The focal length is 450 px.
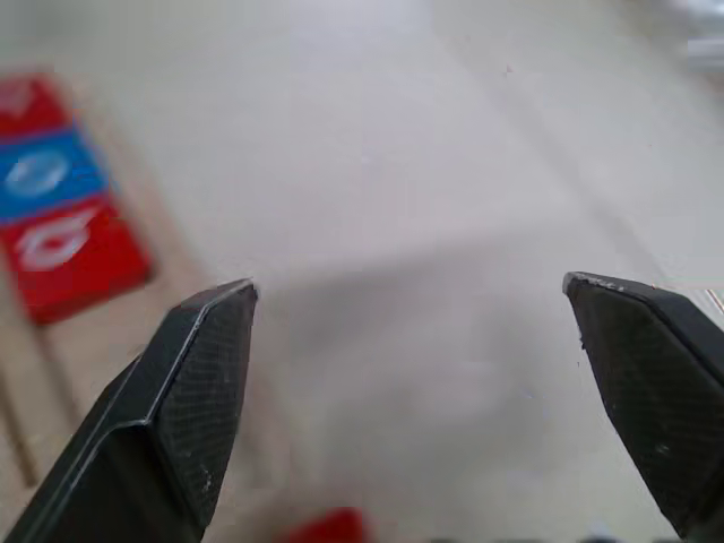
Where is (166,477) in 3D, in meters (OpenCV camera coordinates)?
(-0.026, 0.029, 0.061)

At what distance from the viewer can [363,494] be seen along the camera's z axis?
0.11 meters

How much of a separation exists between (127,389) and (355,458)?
0.07 metres

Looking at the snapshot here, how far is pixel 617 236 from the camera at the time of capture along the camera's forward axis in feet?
0.58

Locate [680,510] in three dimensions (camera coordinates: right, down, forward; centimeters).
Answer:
(4.8, 3.6, 6.6)

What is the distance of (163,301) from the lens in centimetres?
12.0

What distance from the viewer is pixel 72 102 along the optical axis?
0.15 metres

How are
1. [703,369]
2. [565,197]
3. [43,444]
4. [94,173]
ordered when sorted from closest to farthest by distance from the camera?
[703,369] → [43,444] → [94,173] → [565,197]

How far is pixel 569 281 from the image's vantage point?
10.3 cm

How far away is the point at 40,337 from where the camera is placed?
0.11 meters

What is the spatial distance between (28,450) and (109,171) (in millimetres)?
83

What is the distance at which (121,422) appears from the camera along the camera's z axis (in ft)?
0.19

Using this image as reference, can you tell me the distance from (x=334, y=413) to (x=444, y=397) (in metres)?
0.03

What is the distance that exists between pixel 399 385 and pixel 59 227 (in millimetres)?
102

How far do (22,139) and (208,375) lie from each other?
0.11m

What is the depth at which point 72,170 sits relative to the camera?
0.13 meters

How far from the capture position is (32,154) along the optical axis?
5.13 inches

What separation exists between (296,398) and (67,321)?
0.06 m

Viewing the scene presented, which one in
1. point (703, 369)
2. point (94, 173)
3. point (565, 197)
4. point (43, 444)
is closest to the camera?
point (703, 369)

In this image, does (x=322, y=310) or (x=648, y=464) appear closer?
(x=648, y=464)

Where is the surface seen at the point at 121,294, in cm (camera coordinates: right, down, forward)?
(-6.3, 0.6, 11.8)

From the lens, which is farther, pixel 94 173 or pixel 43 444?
pixel 94 173

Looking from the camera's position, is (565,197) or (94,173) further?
(565,197)
